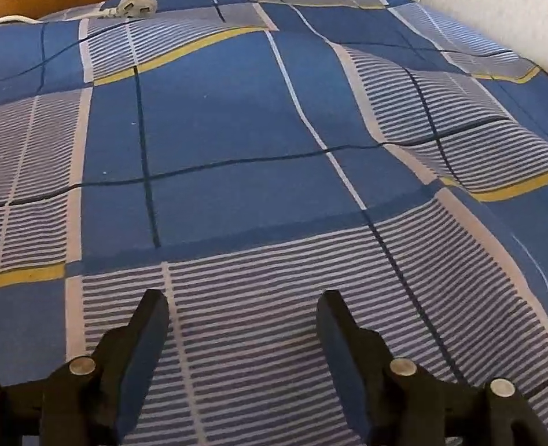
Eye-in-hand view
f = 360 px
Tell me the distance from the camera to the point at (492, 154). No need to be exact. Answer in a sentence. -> Measured from the camera, the point at (492, 154) is 186mm away.
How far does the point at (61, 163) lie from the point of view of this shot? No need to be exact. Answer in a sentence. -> The camera depth at the point at (61, 163) is 162mm.
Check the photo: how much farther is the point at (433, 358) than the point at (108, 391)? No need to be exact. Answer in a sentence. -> The distance from the camera to the point at (433, 358) exceeds that to the point at (108, 391) by 52mm.
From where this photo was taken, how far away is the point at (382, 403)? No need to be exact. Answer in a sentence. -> The point at (382, 403) sits 69mm from the camera.
